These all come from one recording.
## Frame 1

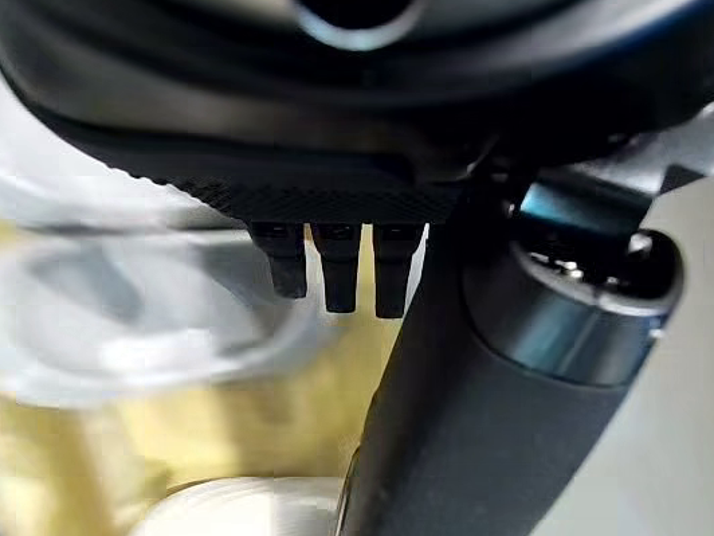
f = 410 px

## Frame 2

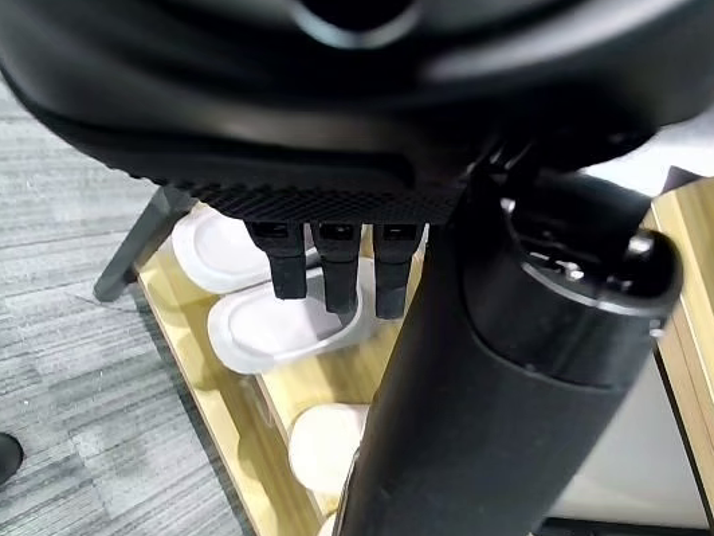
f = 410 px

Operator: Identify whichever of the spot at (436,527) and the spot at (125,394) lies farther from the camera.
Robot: the spot at (125,394)
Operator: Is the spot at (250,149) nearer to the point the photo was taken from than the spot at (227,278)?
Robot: yep
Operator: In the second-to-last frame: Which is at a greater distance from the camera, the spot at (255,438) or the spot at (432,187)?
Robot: the spot at (255,438)
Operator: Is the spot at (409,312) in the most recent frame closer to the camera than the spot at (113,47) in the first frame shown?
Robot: nope
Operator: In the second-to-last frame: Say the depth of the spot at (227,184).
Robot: roughly 2.8 in
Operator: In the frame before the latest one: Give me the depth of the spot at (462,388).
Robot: roughly 2.5 in
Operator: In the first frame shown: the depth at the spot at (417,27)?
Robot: roughly 1.7 in
